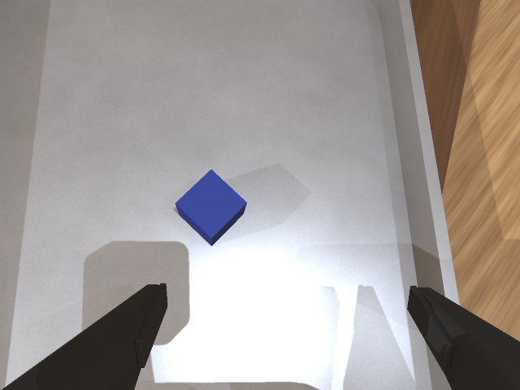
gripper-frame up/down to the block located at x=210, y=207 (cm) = up: 2.1
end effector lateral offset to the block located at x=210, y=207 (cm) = left: 3.3
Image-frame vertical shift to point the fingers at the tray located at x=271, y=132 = up
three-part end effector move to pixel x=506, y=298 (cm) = right: 11.9, down: 3.5, forward: 5.4
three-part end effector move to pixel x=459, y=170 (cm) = right: 10.2, up: 2.4, forward: 9.3
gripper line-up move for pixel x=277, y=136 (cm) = left: 0.2, up: 4.4
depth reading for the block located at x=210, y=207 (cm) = 18.5
